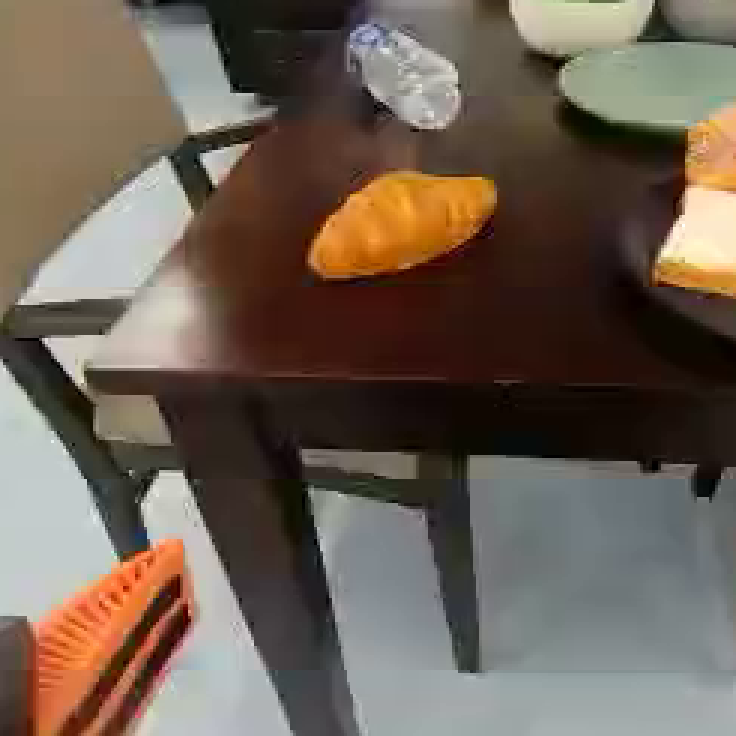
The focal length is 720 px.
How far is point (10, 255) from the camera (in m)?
0.688
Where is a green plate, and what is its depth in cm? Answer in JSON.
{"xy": [647, 85], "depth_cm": 71.0}
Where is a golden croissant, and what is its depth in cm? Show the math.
Position in the image: (408, 216)
Endpoints: (393, 172), (409, 266)
Size in the image = sqrt((409 - 393)^2 + (266 - 172)^2) = 95 px
Actual size ≈ 6.1 cm
Distance from the camera = focal length * actual size / size in the image = 720 * 6.1 / 95 = 46.2 cm
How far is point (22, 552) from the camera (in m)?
1.169
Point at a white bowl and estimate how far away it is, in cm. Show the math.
Position in the image: (554, 25)
Endpoints: (512, 14), (643, 29)
Size in the image = sqrt((643 - 512)^2 + (29 - 14)^2) = 132 px
Actual size ≈ 14.2 cm
Distance from the camera = focal length * actual size / size in the image = 720 * 14.2 / 132 = 77.5 cm
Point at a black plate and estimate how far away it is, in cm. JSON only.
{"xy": [734, 321], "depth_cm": 39.8}
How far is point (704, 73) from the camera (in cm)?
73.4
